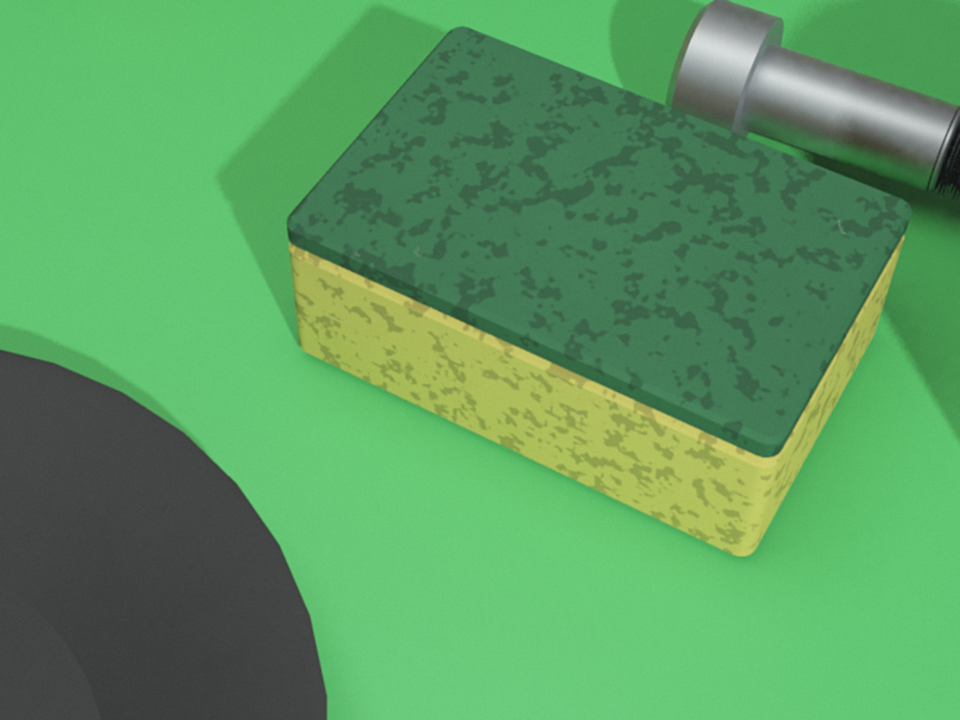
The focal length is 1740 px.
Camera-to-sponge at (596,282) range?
31.7 cm.
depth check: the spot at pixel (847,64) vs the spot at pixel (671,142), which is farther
The spot at pixel (847,64).
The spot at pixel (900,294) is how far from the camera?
36.8 cm.
